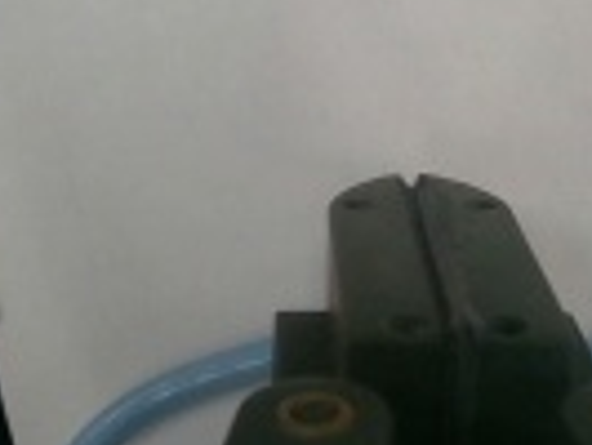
Operator: How much distance separates the camera from the spot at (224, 28)? Use a full sentence.
Robot: The camera sees the spot at (224, 28) at a depth of 130 millimeters.
Operator: Distance of the spot at (135, 260) from the lens? Use a full sentence.
Robot: The spot at (135, 260) appears at a camera distance of 126 millimeters.
Operator: please estimate depth for the spot at (238, 73)
Use a full sentence.
Robot: The spot at (238, 73) has a depth from the camera of 128 millimeters.
Operator: Estimate the extra distance from the camera to the spot at (42, 313) compared with the spot at (389, 353). Use a full sentence.
Robot: Taking the spot at (389, 353) as the reference, the spot at (42, 313) is farther away by 51 millimeters.
Operator: Along the viewing direction, how far away is the spot at (318, 64)? Use a full sentence.
Robot: The depth of the spot at (318, 64) is 125 millimeters.
Operator: Estimate depth: the spot at (309, 68). Use a full sentence.
Robot: The spot at (309, 68) appears at a camera distance of 125 millimeters.
Operator: Between the spot at (224, 28) and the spot at (135, 260), how far is it? Use a full sentence.
Robot: The actual distance between the spot at (135, 260) and the spot at (224, 28) is close to 33 millimeters.
